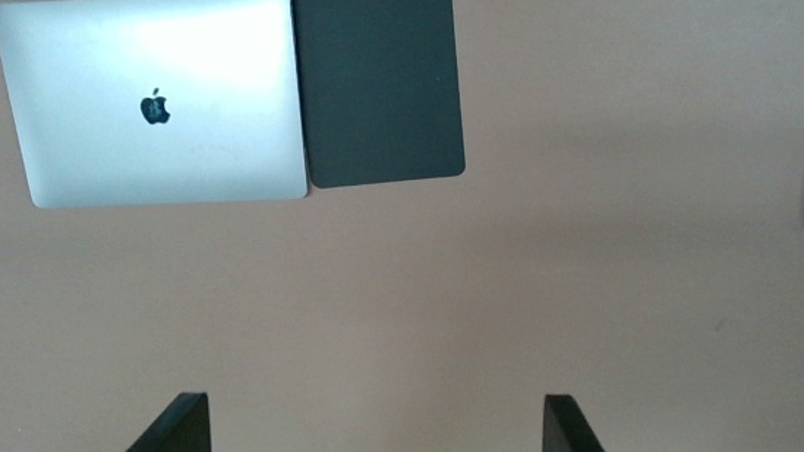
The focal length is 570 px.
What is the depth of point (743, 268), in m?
0.616
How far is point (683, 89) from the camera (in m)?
0.572
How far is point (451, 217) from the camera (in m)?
0.609
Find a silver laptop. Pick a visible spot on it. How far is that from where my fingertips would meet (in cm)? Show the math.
Where the fingertips would meet: pixel (376, 424), depth ≈ 16.4 cm
Silver laptop: pixel (151, 100), depth ≈ 57.7 cm
Ahead = object depth - fingertip depth = 57.7 - 16.4 = 41.3 cm
Right of the fingertips ≈ -25.6 cm
Down from the fingertips ≈ -17.4 cm
Straight-line distance = √(ahead² + right² + down²) = √(41.3² + (-25.6)² + (-17.4)²) = 51.6 cm
